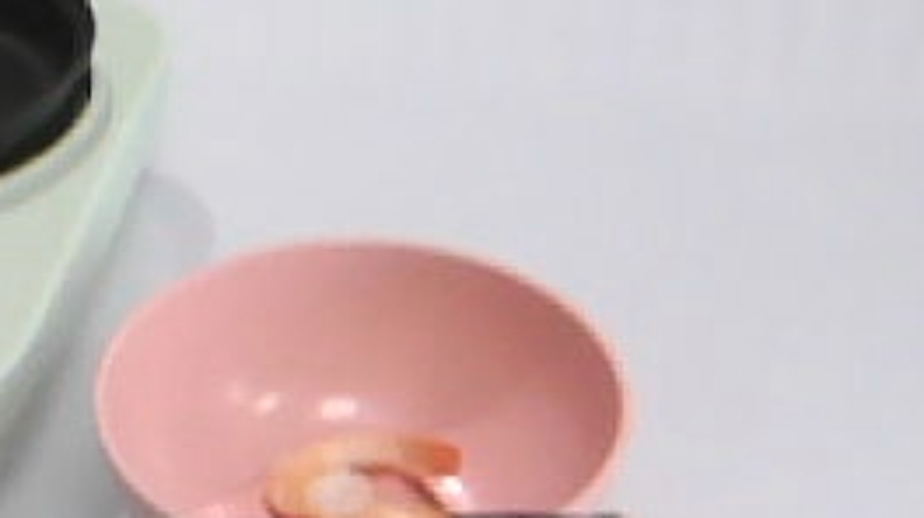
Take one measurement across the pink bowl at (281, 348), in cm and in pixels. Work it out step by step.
True size ≈ 12.9 cm
Edge pixels: (101, 395), (618, 368)
Apparent size = √((618 - 101)² + (395 - 368)²) = 518 px
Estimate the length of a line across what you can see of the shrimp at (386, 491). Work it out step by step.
True size ≈ 5.0 cm
Edge pixels: (270, 472), (460, 503)
Apparent size = √((460 - 270)² + (503 - 472)²) = 193 px
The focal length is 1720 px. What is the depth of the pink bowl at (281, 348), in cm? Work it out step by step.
Distance = focal length · true size / apparent size = 1720 · 12.9 / 518 = 42.8 cm
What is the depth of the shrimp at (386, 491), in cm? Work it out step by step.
Distance = focal length · true size / apparent size = 1720 · 5.0 / 193 = 44.6 cm
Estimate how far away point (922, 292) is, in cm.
57.4
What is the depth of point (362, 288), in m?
0.470
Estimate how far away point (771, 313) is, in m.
0.560
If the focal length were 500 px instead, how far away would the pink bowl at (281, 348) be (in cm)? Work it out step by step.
Distance = focal length · true size / apparent size = 500 · 12.9 / 518 = 12.5 cm
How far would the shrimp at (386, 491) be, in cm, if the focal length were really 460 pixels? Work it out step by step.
Distance = focal length · true size / apparent size = 460 · 5.0 / 193 = 11.9 cm
